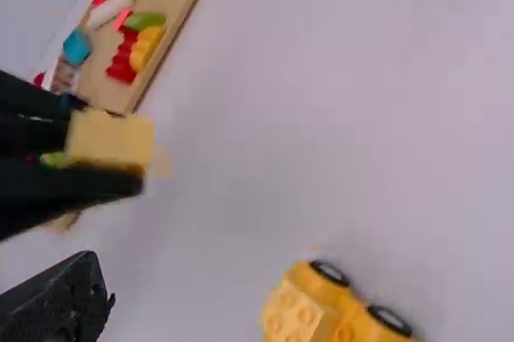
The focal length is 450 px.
State whether the paler studded block seen at column 298, row 325 appears left or right of the gripper.
Left
In the approach direction, what's the distance between the fingertips and the paler studded block seen at column 298, row 325? I need it in centimeters.
9.8 cm
Wrist camera view: which way, up or down, to aim the gripper at the paler studded block seen at column 298, row 325?
Down
